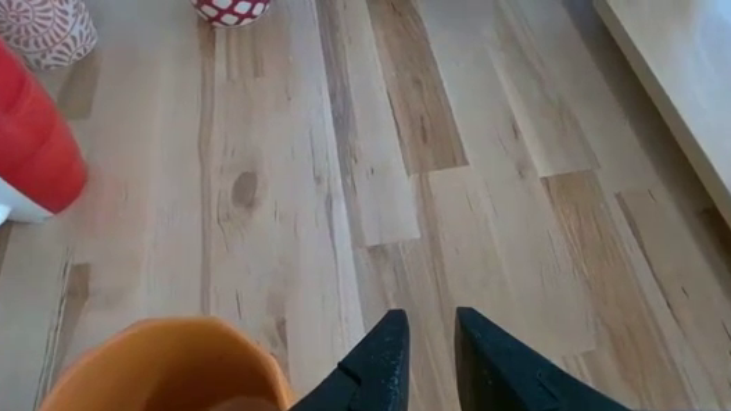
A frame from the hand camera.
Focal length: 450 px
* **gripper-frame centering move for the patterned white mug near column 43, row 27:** 27.1 centimeters left / 9.5 centimeters up
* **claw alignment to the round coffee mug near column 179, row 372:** 10.1 centimeters left / 6.1 centimeters down
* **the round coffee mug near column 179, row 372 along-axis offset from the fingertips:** 6.6 centimeters
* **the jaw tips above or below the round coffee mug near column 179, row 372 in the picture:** above
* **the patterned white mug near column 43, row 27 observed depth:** 33.4 centimeters
